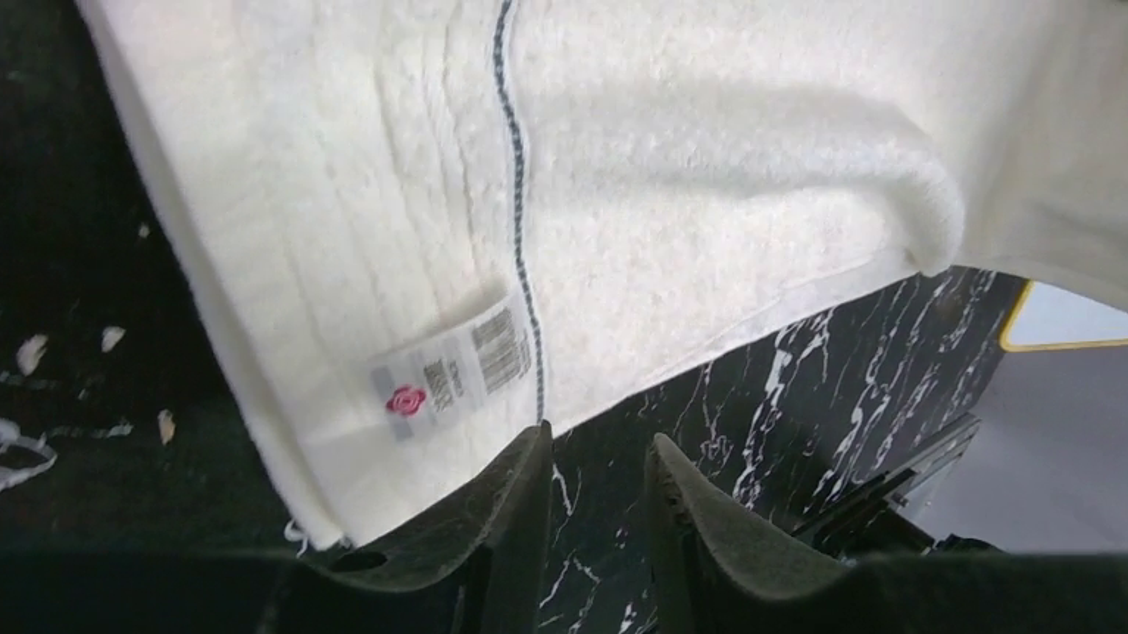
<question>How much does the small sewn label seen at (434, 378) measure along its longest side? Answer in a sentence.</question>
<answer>Judging from the image, the small sewn label seen at (434, 378) is about 1.7 in long.</answer>
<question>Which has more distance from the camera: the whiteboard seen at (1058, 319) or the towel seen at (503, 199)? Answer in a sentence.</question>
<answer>Checking the towel seen at (503, 199) against the whiteboard seen at (1058, 319), the farther from the camera turns out to be the whiteboard.</answer>
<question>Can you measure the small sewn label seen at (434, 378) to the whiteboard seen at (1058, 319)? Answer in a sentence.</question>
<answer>The real-world distance between the small sewn label seen at (434, 378) and the whiteboard seen at (1058, 319) is approximately 23.0 in.</answer>
